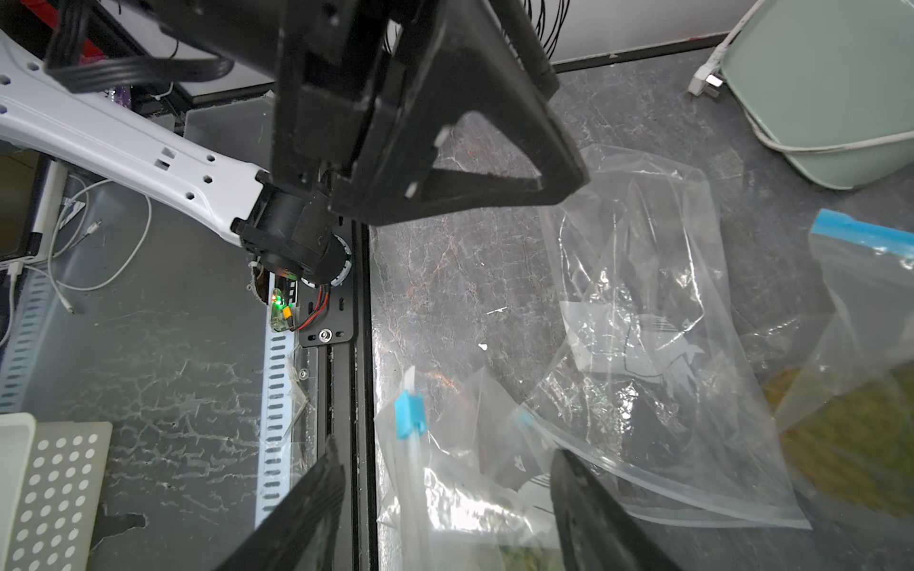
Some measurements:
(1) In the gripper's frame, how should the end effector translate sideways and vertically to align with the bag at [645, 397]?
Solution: right by 21.4 cm / down by 17.1 cm
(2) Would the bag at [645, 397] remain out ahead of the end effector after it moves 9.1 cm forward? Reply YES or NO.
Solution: YES
